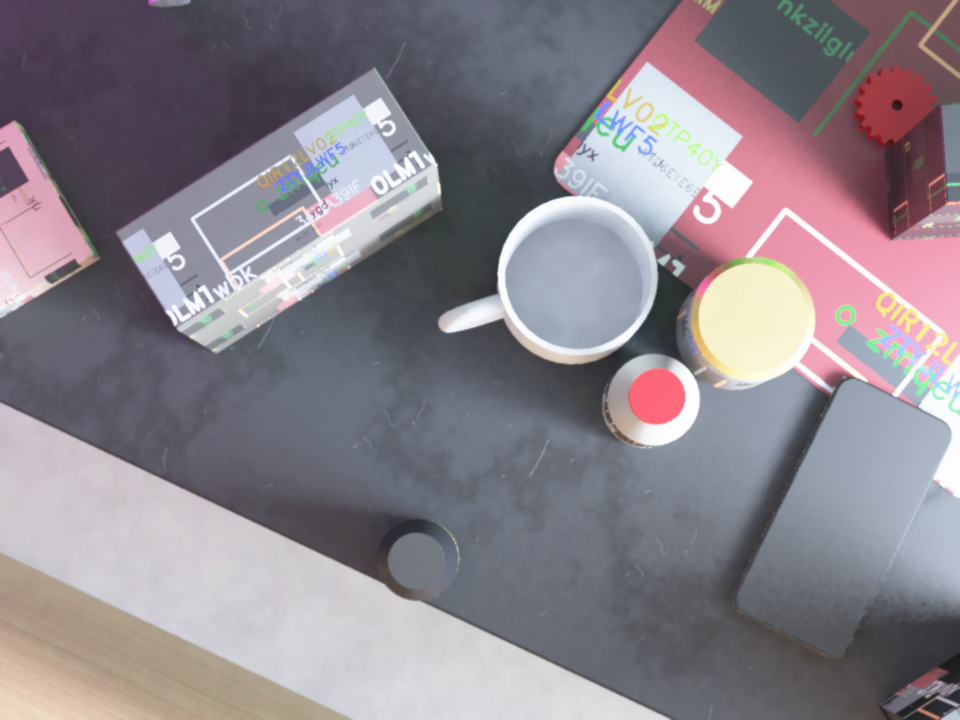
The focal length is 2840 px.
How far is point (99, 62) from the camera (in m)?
1.64
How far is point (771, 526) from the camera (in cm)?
161.4
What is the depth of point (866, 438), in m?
1.62
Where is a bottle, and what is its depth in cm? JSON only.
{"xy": [650, 401], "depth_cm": 150.9}
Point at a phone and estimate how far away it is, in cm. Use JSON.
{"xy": [842, 517], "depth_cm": 161.5}
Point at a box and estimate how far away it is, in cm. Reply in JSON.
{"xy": [286, 214], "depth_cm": 141.8}
